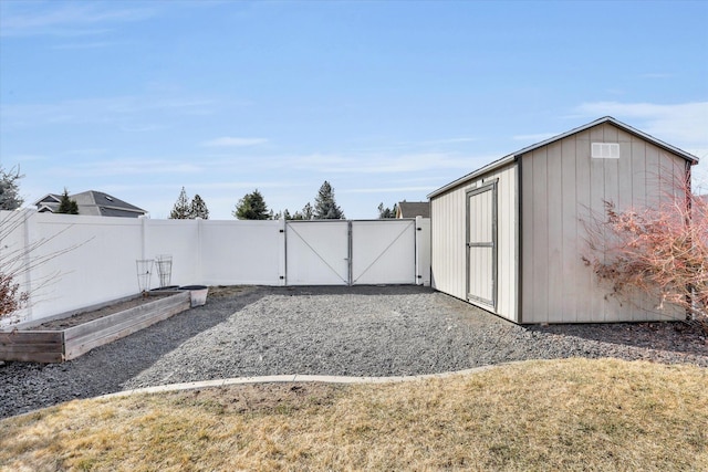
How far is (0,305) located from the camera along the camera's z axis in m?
3.76

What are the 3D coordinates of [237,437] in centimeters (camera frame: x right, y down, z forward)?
(-77, 133, 239)

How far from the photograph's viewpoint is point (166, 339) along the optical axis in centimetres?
510

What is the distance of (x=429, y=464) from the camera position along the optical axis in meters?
2.11

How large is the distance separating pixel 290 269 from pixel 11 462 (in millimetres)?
8242

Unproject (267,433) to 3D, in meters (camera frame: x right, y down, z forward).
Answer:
(-0.58, 1.33, 2.43)

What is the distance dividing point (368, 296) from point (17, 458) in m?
6.81

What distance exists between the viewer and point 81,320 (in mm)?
5449

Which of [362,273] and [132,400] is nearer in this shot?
[132,400]

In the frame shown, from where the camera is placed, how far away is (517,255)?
543 centimetres

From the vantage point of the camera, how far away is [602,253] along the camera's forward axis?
18.4 ft

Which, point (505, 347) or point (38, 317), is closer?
point (505, 347)

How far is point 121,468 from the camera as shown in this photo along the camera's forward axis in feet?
6.85

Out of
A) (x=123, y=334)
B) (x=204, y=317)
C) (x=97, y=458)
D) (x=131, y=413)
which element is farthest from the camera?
(x=204, y=317)

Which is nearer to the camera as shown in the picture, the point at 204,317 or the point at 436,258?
the point at 204,317

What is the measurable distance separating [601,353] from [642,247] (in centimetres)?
205

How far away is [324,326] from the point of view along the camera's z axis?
5.66m

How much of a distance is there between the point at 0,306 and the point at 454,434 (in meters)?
4.59

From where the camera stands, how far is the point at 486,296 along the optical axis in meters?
6.40

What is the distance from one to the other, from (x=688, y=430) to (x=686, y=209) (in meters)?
4.12

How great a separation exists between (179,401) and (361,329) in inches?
113

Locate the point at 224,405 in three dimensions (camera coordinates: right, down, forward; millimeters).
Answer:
(-1039, 1353, 2889)

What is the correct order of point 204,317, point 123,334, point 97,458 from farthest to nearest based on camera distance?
point 204,317, point 123,334, point 97,458
